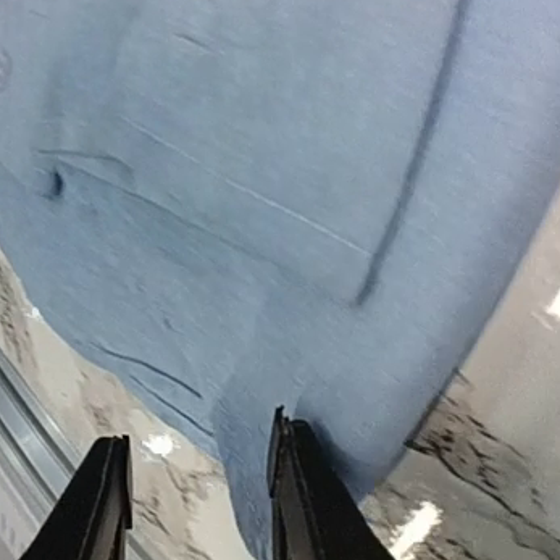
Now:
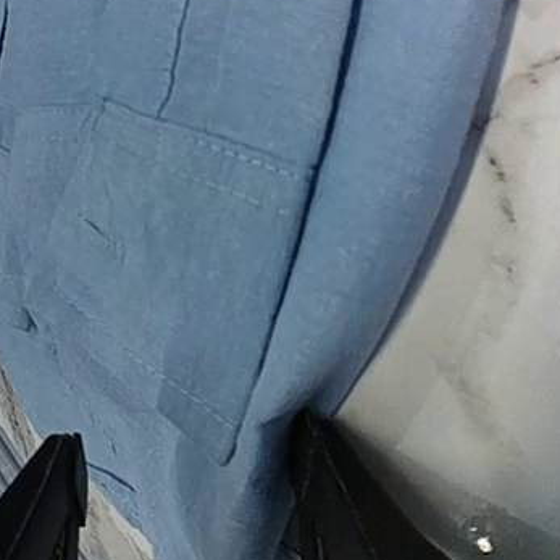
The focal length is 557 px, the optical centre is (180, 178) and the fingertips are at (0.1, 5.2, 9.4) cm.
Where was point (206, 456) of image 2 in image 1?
[327, 297]
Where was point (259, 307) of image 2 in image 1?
[413, 106]
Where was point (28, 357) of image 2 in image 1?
[45, 233]
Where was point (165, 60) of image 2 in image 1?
out of view
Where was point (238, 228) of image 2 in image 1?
[389, 19]
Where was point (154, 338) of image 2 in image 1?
[266, 156]
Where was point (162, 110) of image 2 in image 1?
out of view
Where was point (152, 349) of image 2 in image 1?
[262, 171]
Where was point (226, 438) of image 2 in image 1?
[361, 269]
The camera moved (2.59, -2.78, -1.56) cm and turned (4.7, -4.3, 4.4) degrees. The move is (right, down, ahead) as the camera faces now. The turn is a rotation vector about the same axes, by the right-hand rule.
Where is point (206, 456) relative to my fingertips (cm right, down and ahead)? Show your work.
In image 1: (327, 297)
Lens distortion: noticeable, but triangulation still works here
With the camera's turn undone = (327, 297) rotated by (-4.7, 4.3, -4.4) degrees = (387, 335)
Shift in x = 387 - 206 = 181 px
Pixels from centre = 387 - 180 = 207 px
Depth = (focal length * move right - pixels from centre * move ahead) / shift = (557 * 2.59 - 207 * (-1.56)) / 181 = (1442.63 - (-322.92)) / 181 = 1765.55 / 181 = 9.8 cm
Right of the camera ≈ 0.5 cm
Down from the camera ≈ 5.3 cm
From the fingertips = (right, down, depth) - fingertips = (0.5, 5.3, 9.8) - (0.1, 5.2, 9.4) = (0.4, 0.1, 0.4) cm
Is that point where the fingertips would close? yes
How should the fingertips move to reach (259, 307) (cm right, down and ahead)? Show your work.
In image 1: (413, 106)
Lens distortion: noticeable, but triangulation still works here
With the camera's turn undone = (413, 106) rotated by (-4.7, 4.3, -4.4) degrees = (457, 131)
Shift in x = 457 - 259 = 198 px
Pixels from centre = 457 - 180 = 277 px
Depth = (focal length * move right - pixels from centre * move ahead) / shift = (557 * 2.59 - 277 * (-1.56)) / 198 = (1442.63 - (-432.12)) / 198 = 1874.75 / 198 = 9.5 cm
Right of the camera = (x - centre x) * depth / focal length = (259 - 180) * 9.5 / 557 = 1.3 cm
Down from the camera = (y - centre y) * depth / focal length = (307 - 178) * 9.5 / 557 = 2.2 cm
From the fingertips = (right, down, depth) - fingertips = (1.3, 2.2, 9.5) - (0.1, 5.2, 9.4) = (1.2, -3.0, 0.1) cm
Is that point where the fingertips would close? no
